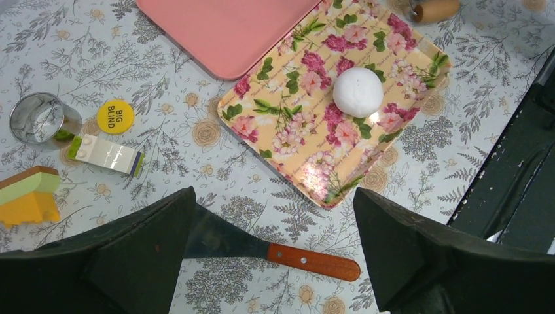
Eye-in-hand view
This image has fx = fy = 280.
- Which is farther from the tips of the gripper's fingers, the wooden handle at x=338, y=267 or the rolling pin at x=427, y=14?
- The rolling pin.
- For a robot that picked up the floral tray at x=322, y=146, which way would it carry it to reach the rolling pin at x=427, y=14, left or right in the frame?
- Right.
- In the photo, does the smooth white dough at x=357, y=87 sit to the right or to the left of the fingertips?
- Right.
